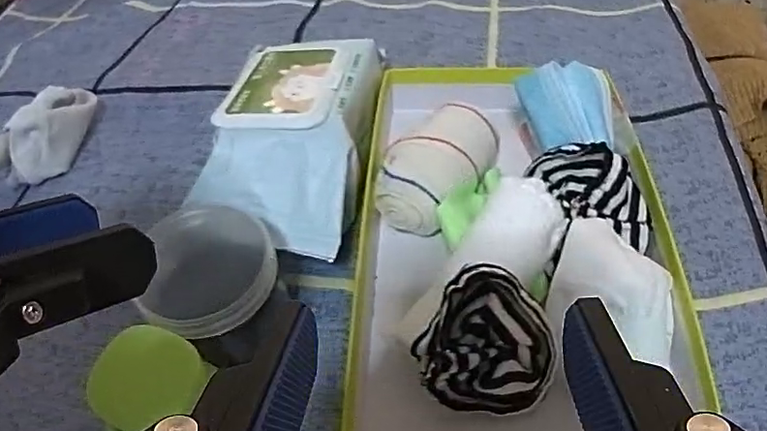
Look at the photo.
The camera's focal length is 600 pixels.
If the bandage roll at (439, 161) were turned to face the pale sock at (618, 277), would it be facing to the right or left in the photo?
right
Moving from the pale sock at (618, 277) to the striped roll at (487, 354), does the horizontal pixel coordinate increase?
no
